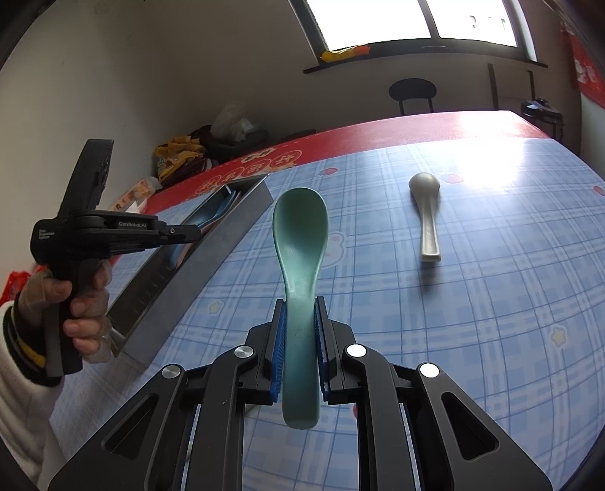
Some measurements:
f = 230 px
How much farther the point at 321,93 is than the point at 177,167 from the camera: 192 mm.
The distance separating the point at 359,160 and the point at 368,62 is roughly 999 mm.
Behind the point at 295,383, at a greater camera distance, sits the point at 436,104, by 848 mm.
